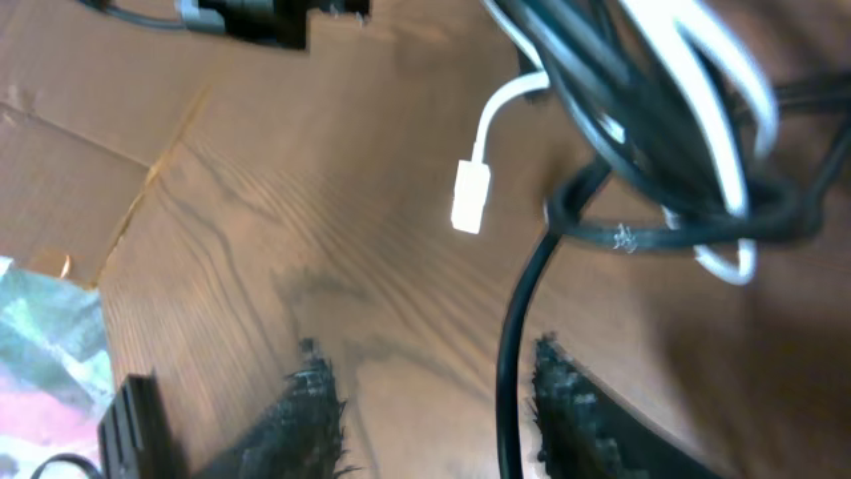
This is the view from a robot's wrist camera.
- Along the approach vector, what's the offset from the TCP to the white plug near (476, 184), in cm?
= 16
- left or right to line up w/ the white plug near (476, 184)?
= right
